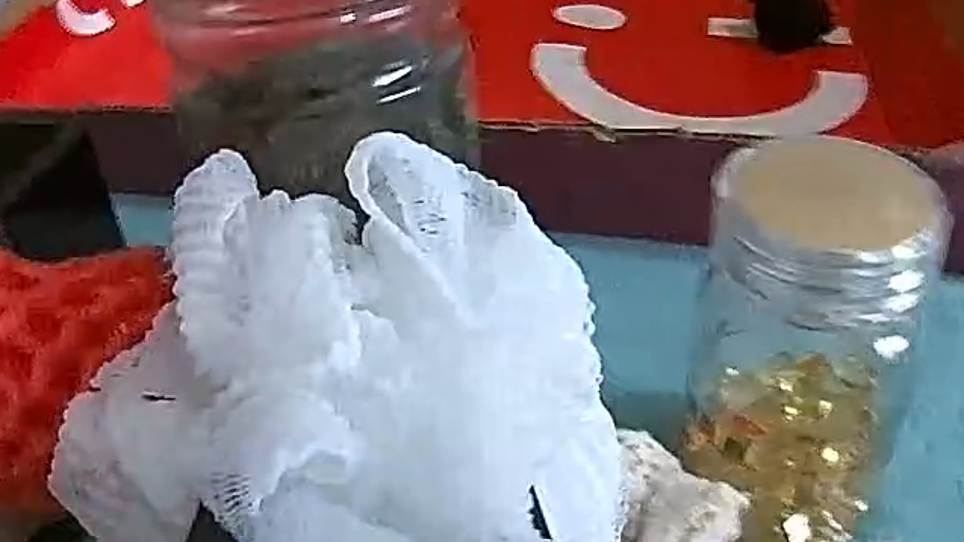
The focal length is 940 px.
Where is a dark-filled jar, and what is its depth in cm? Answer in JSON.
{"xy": [315, 24], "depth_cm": 14.6}
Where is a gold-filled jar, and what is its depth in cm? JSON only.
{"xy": [819, 348], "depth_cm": 13.7}
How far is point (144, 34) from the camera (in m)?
0.402
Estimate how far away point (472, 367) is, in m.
0.116
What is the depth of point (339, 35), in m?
0.148
